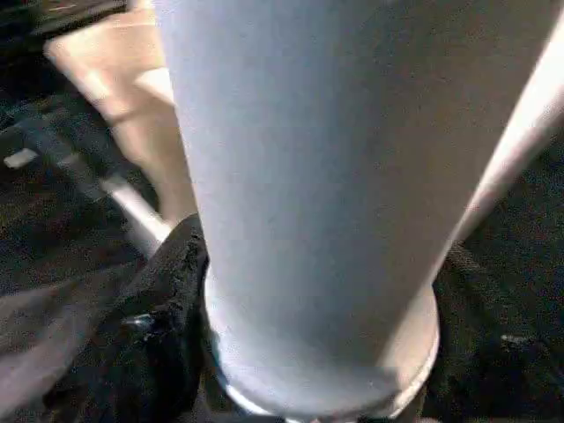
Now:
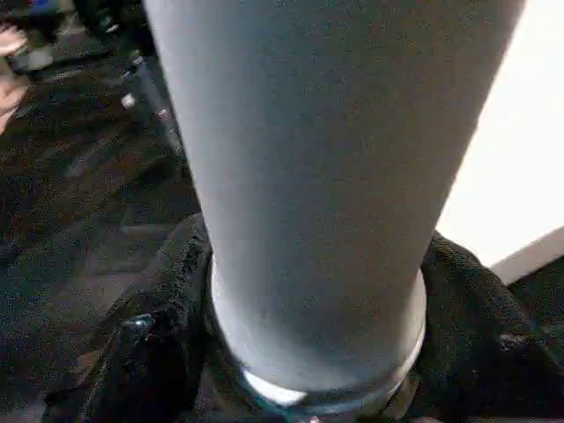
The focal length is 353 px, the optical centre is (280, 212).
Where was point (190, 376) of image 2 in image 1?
on the gripper
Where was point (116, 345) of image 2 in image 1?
on the gripper
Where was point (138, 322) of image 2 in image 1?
on the gripper
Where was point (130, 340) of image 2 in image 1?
on the gripper
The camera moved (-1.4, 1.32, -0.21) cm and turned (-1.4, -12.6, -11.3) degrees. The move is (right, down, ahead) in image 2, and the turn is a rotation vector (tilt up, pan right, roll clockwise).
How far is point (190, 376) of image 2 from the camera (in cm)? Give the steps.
Match in image 1: it moves with the camera, so can't triangulate
Depth by eye ≈ 6.9 cm
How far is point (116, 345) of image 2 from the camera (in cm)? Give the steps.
Match in image 1: it moves with the camera, so can't triangulate
Depth by eye ≈ 5.5 cm
